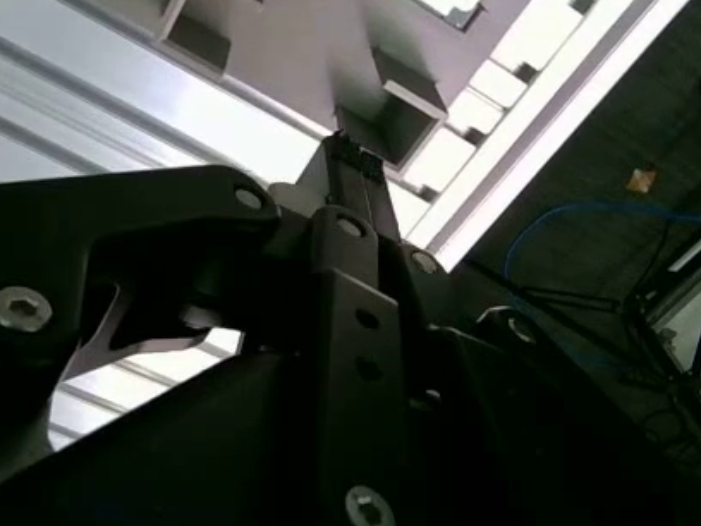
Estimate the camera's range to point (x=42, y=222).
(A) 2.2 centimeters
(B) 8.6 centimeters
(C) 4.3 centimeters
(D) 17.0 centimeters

B

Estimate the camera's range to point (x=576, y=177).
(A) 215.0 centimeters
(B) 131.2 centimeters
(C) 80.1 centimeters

B

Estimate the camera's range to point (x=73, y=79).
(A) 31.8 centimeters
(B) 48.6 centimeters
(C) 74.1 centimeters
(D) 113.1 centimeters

A

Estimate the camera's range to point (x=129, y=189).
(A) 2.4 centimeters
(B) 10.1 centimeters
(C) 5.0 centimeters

B

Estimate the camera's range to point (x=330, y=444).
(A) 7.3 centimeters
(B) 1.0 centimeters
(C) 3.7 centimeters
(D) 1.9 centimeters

A

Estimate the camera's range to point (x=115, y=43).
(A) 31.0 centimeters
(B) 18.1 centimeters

A

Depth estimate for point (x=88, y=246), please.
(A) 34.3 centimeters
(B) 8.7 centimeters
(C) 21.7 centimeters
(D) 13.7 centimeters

B

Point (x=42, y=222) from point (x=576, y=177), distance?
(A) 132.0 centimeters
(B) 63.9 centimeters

A

